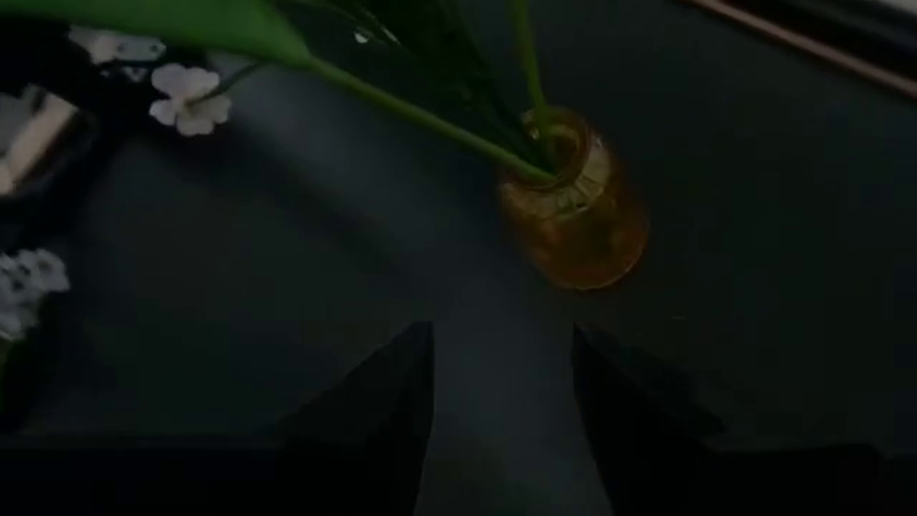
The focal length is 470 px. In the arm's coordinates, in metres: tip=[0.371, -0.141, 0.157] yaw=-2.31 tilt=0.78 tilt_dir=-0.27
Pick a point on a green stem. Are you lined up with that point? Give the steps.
Green stem: at (539, 116)
Spot straight below the gripper: (604, 380)
Gap right in the picture ≈ -0.001 m
Gap up in the picture ≈ 0.093 m
Picture right, in the arm's axes = (cos(yaw), sin(yaw)) = (cos(-2.31), sin(-2.31)) = (-0.674, -0.739)
Picture up, in the arm's axes = (-sin(yaw), cos(yaw)) = (0.739, -0.674)
Move = gap right × picture right + gap up × picture up = -0.001 × (-0.674, -0.739) + 0.093 × (0.739, -0.674) = (0.069, -0.062) m
Target = tip + move = (0.371, -0.141) + (0.069, -0.062) = (0.440, -0.203) m
Length of the move = √(0.069² + (-0.062)²) = 0.093 m
Lined up (within 0.02 m)? 0.093 ≥ 0.02, so no
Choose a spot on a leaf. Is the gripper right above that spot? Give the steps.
Leaf: at (237, 26)
Spot straight below the gripper: (604, 380)
Gap right in the picture ≈ -0.046 m
Gap up in the picture ≈ 0.065 m
Picture right, in the arm's axes = (cos(yaw), sin(yaw)) = (cos(-2.31), sin(-2.31)) = (-0.674, -0.739)
Picture up, in the arm's axes = (-sin(yaw), cos(yaw)) = (0.739, -0.674)
Move = gap right × picture right + gap up × picture up = -0.046 × (-0.674, -0.739) + 0.065 × (0.739, -0.674) = (0.079, -0.010) m
Target = tip + move = (0.371, -0.141) + (0.079, -0.010) = (0.450, -0.151) m
Length of the move = √(0.079² + (-0.010)²) = 0.080 m
Lined up (within 0.02 m)? 0.080 ≥ 0.02, so no
